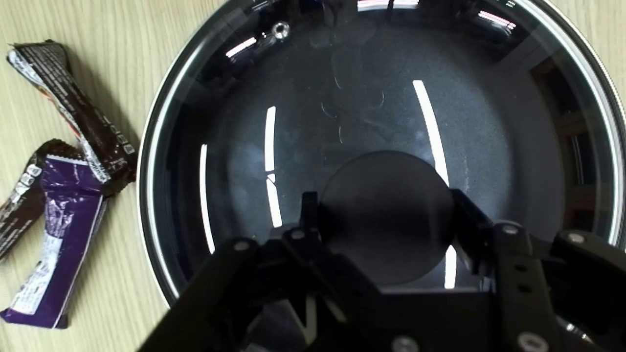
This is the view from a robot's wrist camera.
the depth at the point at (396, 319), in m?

0.075 metres

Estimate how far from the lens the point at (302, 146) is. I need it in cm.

27.1 centimetres

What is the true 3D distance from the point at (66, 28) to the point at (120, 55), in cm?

4.7 centimetres

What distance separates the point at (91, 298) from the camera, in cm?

30.0 centimetres

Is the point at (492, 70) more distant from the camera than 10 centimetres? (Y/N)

Y

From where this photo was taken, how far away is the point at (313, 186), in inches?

10.8 inches

